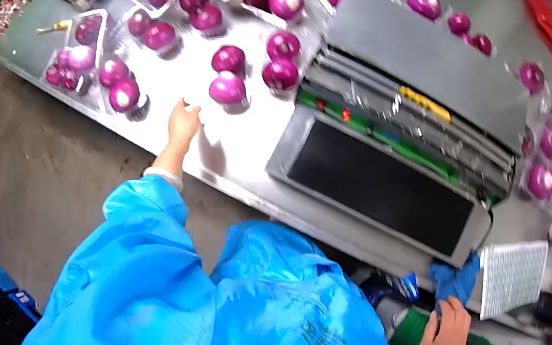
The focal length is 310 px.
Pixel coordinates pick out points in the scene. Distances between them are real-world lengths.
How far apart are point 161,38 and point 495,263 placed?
1.029 meters

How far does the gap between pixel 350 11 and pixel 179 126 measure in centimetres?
43.0

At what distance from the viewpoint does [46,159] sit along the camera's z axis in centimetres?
145.4

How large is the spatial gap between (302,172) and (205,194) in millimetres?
867

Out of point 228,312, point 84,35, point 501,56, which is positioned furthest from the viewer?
point 501,56

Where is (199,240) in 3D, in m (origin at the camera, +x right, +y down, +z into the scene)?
(-0.375, 0.342, 1.485)

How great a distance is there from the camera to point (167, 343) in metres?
0.170

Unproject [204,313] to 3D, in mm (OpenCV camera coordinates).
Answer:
(-51, 104, 206)

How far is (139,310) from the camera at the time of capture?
0.655 ft

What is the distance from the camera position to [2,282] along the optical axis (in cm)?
125.9

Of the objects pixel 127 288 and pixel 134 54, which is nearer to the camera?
pixel 127 288

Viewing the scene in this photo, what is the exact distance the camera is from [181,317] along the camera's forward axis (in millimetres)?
198

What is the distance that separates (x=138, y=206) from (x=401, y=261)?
0.545 metres

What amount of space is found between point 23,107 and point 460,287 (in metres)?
2.338

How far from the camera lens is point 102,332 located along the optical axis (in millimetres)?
160

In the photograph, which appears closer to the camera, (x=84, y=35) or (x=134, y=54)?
(x=84, y=35)

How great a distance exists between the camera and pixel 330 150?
65.1 centimetres

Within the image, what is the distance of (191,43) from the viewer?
0.737m

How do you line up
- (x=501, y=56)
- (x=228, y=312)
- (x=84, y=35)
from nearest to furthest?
(x=228, y=312), (x=84, y=35), (x=501, y=56)

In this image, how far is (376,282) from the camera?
1.158 m

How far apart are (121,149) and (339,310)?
1.486 meters

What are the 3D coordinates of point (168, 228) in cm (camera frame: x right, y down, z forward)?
(-15.4, 8.2, 42.3)
